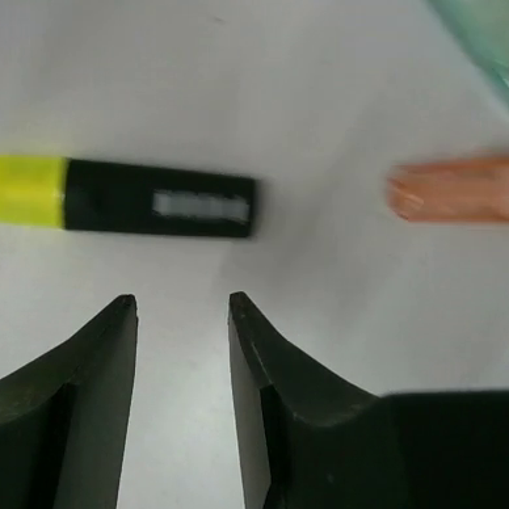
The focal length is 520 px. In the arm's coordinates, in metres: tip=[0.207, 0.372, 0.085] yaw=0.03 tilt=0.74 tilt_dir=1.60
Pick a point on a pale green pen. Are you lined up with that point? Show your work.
Pale green pen: pixel (507, 33)
Going straight down, the gripper lands at: (188, 269)
Error right in the picture ≈ 0.113 m
Error up in the picture ≈ 0.085 m
Picture right, in the arm's axes = (cos(yaw), sin(yaw)) = (cos(0.03), sin(0.03)) = (1.000, 0.030)
Picture up, in the arm's axes = (-sin(yaw), cos(yaw)) = (-0.030, 1.000)
Move = error right × picture right + error up × picture up = 0.113 × (1.000, 0.030) + 0.085 × (-0.030, 1.000) = (0.110, 0.088) m
Target = tip + move = (0.207, 0.372) + (0.110, 0.088) = (0.317, 0.460) m
Distance to move = √(0.110² + 0.088²) = 0.141 m
Lined up (within 0.02 m)? 0.141 ≥ 0.02, so no
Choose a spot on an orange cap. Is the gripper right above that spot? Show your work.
Orange cap: pixel (507, 188)
Going straight down, the gripper lands at: (188, 269)
Error right in the picture ≈ 0.116 m
Error up in the picture ≈ 0.032 m
Picture right, in the arm's axes = (cos(yaw), sin(yaw)) = (cos(0.03), sin(0.03)) = (1.000, 0.030)
Picture up, in the arm's axes = (-sin(yaw), cos(yaw)) = (-0.030, 1.000)
Move = error right × picture right + error up × picture up = 0.116 × (1.000, 0.030) + 0.032 × (-0.030, 1.000) = (0.115, 0.035) m
Target = tip + move = (0.207, 0.372) + (0.115, 0.035) = (0.322, 0.407) m
Distance to move = √(0.115² + 0.035²) = 0.120 m
Lined up (within 0.02 m)? 0.120 ≥ 0.02, so no
